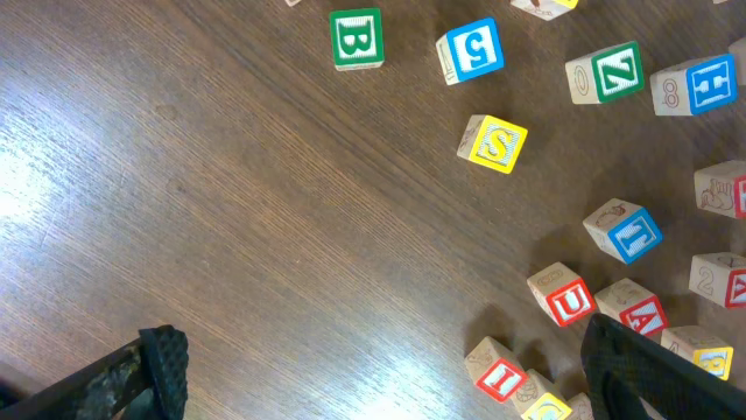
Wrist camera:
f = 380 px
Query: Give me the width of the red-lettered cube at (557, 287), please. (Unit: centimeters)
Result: Close to 3.4 centimetres.
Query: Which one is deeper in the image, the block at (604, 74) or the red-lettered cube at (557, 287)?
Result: I think the red-lettered cube.
